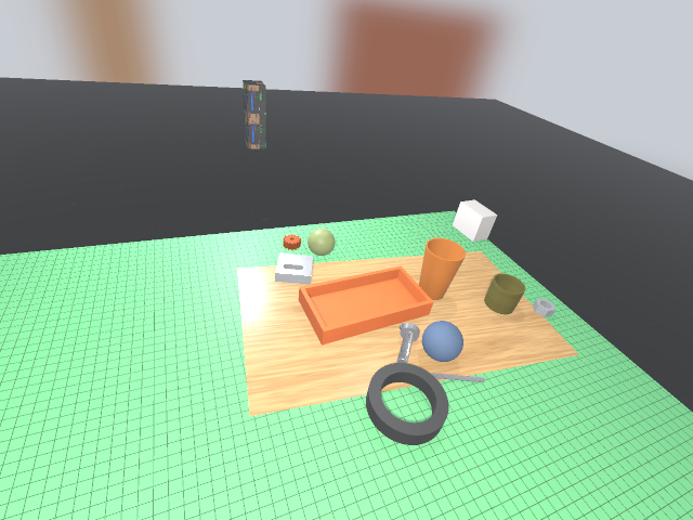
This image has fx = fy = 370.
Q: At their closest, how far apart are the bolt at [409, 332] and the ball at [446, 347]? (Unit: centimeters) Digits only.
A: 0.7
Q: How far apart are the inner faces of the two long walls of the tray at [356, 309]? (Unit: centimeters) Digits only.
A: 9.3
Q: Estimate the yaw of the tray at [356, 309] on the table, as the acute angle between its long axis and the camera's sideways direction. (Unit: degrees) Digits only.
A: 26
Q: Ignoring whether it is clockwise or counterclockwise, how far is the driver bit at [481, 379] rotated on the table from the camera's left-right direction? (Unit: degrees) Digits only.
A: 1
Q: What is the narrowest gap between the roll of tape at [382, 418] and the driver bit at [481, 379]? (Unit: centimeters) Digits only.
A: 1.2
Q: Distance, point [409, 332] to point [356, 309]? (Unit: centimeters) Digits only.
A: 10.1
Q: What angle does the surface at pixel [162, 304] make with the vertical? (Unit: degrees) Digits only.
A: 90
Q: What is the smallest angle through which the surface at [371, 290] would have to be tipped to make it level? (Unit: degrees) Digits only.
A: 1
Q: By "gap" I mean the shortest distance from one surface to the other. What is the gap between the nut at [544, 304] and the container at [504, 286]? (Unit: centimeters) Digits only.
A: 3.9
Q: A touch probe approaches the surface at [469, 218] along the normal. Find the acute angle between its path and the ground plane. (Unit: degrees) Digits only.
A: 0
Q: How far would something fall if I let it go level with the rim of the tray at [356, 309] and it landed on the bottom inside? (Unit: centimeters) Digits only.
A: 2.4
